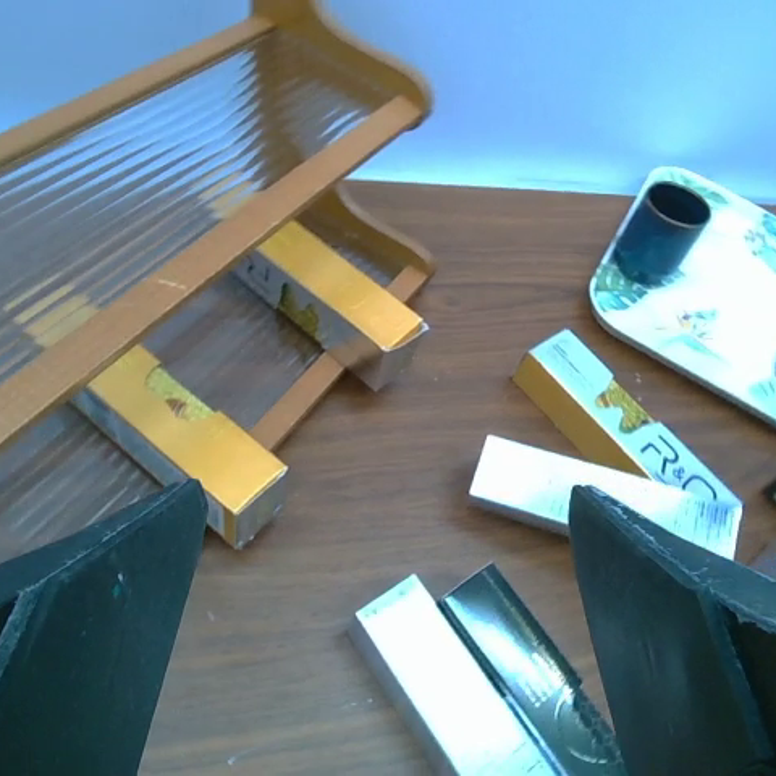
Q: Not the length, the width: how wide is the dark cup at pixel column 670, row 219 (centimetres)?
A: 6 cm, roughly.
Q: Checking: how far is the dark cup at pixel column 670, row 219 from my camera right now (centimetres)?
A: Close to 60 cm.
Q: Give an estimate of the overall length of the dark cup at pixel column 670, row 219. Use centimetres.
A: 10 cm or so.
